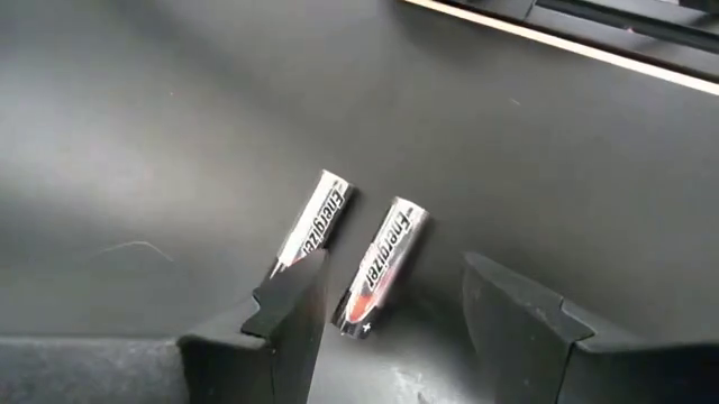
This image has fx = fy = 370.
What's the range from the camera to the surface at <157, 147>? Answer: 6.2 in
I'd like the distance from the camera to the surface at <320, 95>. Answer: 5.5 in
please estimate depth for the surface at <114, 137> Answer: 6.5 in
How far away does the surface at <54, 140> sit from the point where this was shot? Answer: 6.9 in
How much distance lies between the surface at <74, 34> and the surface at <320, 95>, point to point? Answer: 5.5 in
Estimate depth: the surface at <510, 345>. Answer: 3.0 in
The surface at <590, 257> or the surface at <74, 34>: which one is farther away from the camera? Answer: The surface at <74, 34>
